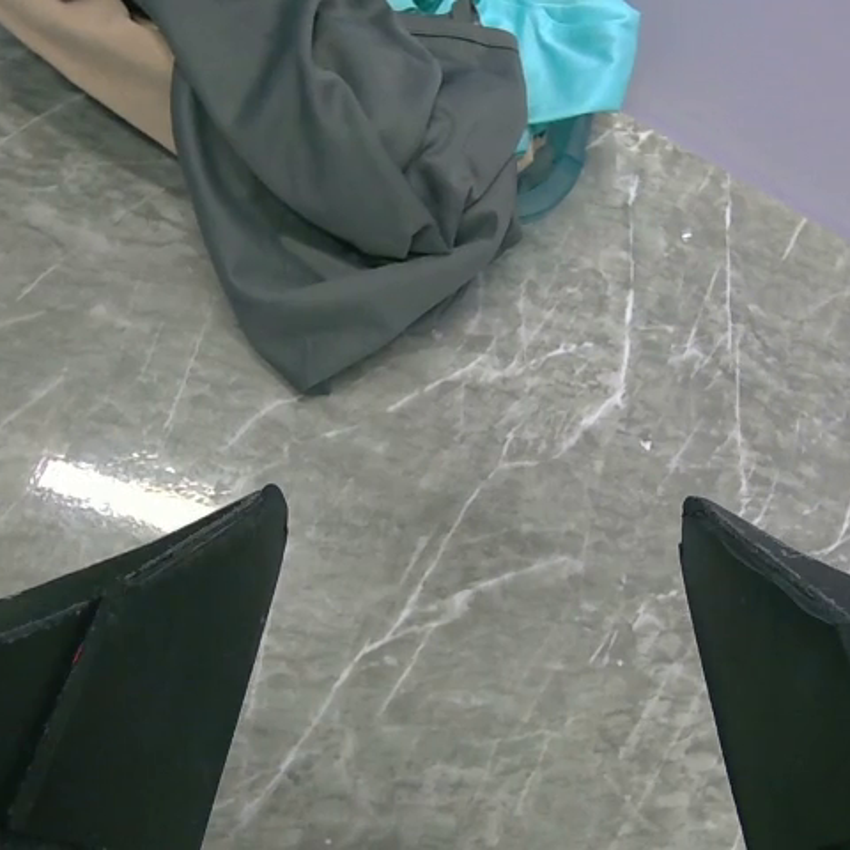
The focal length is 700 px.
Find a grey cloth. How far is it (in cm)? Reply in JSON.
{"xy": [351, 128], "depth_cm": 34.0}
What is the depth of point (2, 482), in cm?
36.0
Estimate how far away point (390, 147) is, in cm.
34.8
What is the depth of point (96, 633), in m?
0.083
